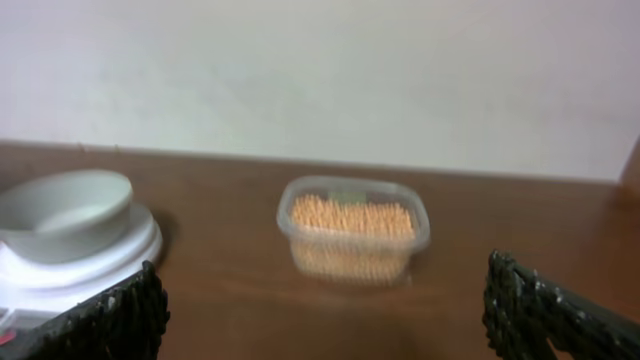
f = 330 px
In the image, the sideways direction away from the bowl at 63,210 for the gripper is right.
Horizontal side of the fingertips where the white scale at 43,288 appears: left
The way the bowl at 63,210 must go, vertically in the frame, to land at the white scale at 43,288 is down.
